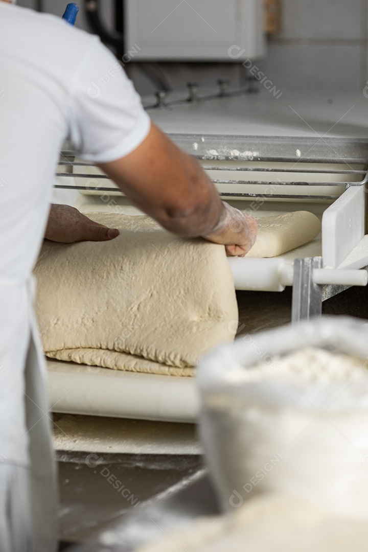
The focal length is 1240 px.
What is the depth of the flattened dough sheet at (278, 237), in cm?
254.8
